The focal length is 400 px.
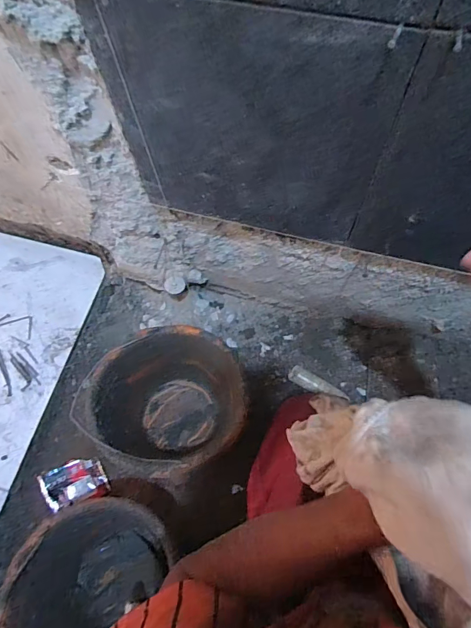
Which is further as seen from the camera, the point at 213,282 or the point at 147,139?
the point at 213,282

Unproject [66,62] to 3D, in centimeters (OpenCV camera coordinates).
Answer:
(-18.1, -27.0, 44.0)

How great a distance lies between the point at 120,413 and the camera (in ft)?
2.297

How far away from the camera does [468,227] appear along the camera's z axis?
0.473 meters

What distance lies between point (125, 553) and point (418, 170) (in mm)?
793

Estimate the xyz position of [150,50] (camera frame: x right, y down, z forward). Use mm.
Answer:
(-80, -249, 386)

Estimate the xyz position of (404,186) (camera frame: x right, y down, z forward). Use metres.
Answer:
(0.193, -0.145, 0.460)

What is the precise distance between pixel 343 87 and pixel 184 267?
507 mm

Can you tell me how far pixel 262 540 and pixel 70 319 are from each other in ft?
2.185

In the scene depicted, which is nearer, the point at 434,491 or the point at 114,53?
the point at 434,491

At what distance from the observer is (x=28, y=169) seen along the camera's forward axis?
643mm

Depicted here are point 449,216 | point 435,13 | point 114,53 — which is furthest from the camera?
point 449,216

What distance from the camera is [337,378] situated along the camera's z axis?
827 mm

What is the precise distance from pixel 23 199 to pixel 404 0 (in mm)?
689

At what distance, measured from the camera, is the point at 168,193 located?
1.931 feet

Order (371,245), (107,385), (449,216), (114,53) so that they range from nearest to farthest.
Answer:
(114,53) → (449,216) → (371,245) → (107,385)

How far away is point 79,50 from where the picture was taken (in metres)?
0.422

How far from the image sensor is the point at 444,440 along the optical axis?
0.755 feet

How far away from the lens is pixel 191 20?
1.153 feet

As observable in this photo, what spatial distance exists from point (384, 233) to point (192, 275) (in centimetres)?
42.2

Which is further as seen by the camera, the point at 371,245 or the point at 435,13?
the point at 371,245

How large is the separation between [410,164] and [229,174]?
0.216 metres

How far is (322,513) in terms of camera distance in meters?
0.326
